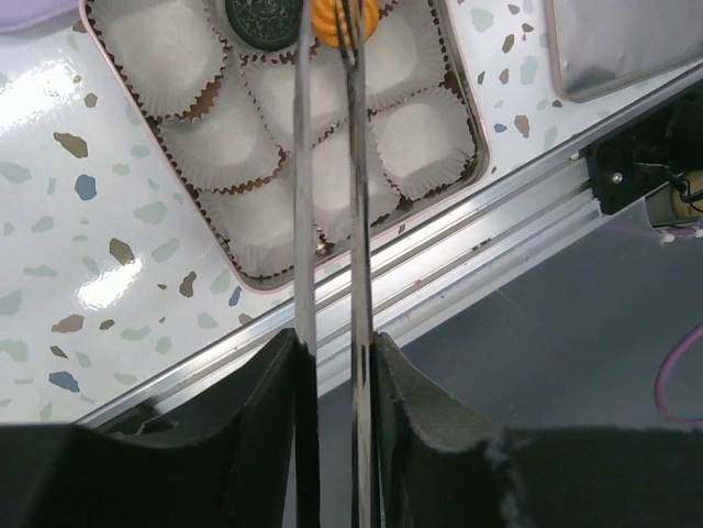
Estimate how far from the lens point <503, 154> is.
13.7 in.
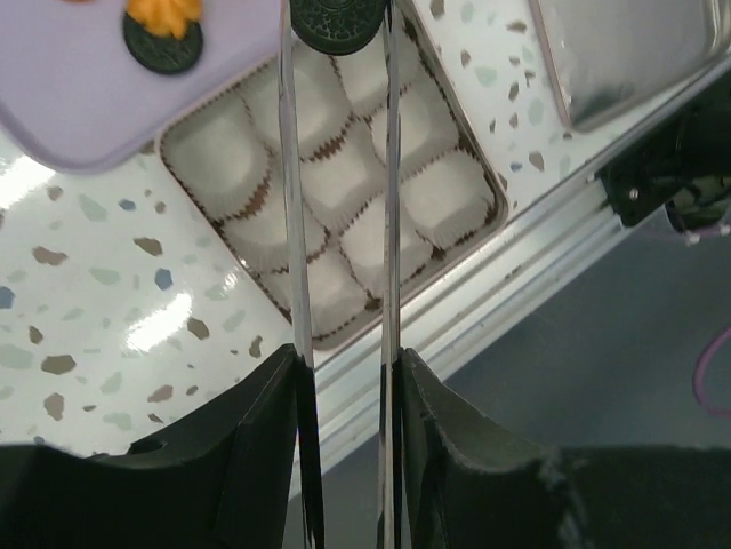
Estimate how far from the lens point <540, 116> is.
14.8 in.
